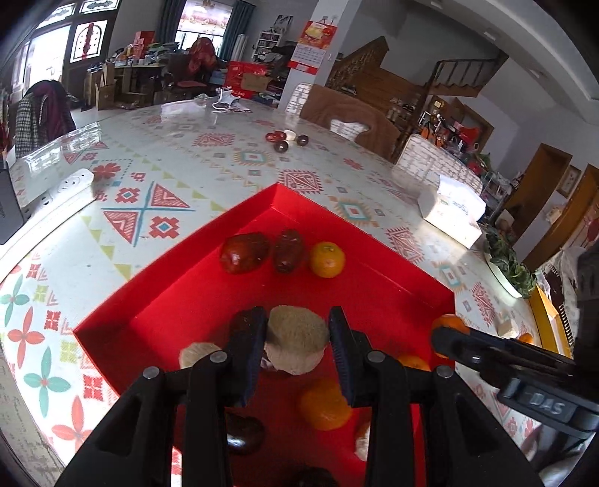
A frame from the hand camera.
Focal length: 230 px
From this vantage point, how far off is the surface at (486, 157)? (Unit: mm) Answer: 3128 millimetres.
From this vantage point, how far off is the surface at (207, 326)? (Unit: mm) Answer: 145 millimetres.
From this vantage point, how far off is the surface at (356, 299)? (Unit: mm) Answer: 209 millimetres.
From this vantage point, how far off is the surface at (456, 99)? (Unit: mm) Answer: 2803 millimetres.
